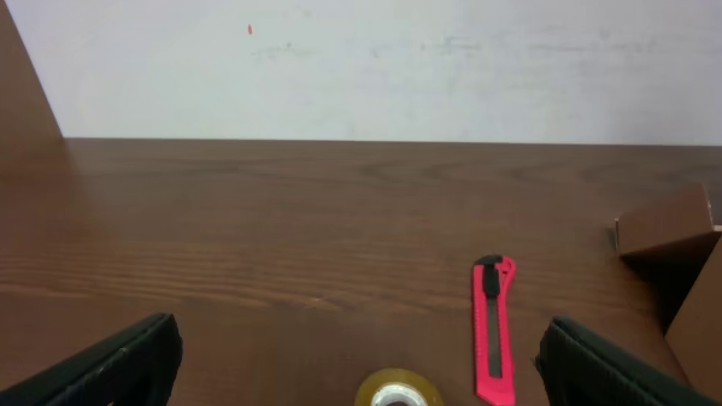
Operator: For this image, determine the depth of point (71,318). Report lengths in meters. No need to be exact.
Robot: 0.32
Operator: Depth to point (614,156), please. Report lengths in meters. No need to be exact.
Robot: 0.55
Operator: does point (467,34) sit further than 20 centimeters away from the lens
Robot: Yes.
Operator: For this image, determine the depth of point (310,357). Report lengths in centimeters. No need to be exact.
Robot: 29
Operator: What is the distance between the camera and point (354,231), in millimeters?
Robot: 417
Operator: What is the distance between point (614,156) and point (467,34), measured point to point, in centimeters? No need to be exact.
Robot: 27
